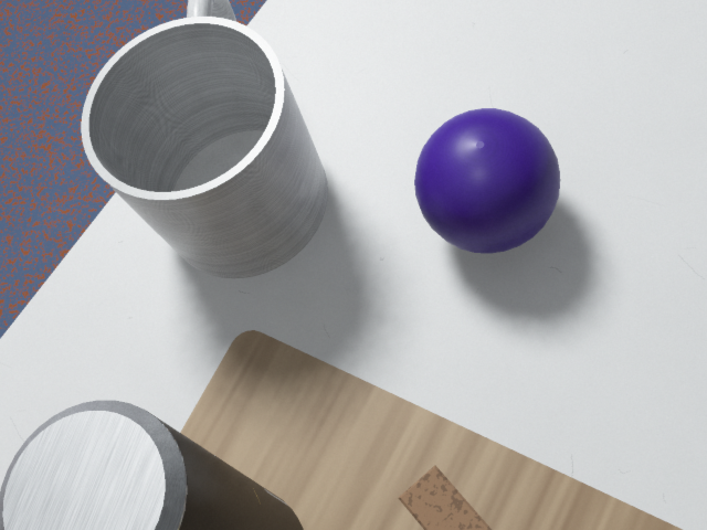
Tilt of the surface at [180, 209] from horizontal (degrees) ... 89 degrees
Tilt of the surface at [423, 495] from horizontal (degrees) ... 0 degrees
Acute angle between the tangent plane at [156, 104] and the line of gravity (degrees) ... 2 degrees
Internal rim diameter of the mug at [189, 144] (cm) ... 7.4 centimetres
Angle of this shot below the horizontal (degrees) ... 63 degrees
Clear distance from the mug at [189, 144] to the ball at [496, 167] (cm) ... 4.3 centimetres
